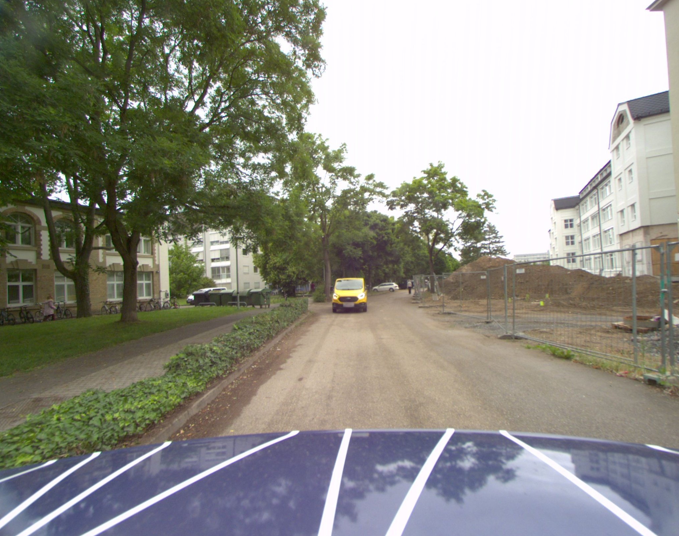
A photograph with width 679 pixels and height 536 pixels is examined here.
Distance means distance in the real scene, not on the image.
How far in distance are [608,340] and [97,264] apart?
2843cm

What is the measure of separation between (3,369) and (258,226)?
5.93 metres

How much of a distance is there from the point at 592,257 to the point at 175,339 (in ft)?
248

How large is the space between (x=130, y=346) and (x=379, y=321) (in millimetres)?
9252

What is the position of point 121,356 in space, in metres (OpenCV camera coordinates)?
(-5.25, 2.15, 7.41)

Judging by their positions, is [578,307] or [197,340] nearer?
[197,340]

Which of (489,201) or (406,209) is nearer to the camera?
(489,201)

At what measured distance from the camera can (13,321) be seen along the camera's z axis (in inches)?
672

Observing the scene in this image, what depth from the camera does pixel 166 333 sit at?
1072cm

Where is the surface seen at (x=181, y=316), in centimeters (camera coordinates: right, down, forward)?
(-838, 264, 1630)

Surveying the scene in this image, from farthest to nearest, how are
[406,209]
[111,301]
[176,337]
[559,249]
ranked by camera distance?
[559,249] → [406,209] → [111,301] → [176,337]

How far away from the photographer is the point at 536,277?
20.7 metres

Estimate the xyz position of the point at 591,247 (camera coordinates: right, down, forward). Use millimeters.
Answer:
(51444, -4101, 59800)

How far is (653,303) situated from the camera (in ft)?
42.1

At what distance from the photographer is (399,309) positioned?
63.6 feet

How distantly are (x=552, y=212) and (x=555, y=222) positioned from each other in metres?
5.34

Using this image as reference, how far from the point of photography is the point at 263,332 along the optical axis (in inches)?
298

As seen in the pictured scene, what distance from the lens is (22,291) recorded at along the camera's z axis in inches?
747

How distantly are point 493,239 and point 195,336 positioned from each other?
82.2 meters

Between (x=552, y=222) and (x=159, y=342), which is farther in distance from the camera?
(x=552, y=222)

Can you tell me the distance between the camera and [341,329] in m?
11.4

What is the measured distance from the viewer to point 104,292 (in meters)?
22.5

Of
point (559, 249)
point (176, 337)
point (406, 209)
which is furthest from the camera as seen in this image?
point (559, 249)
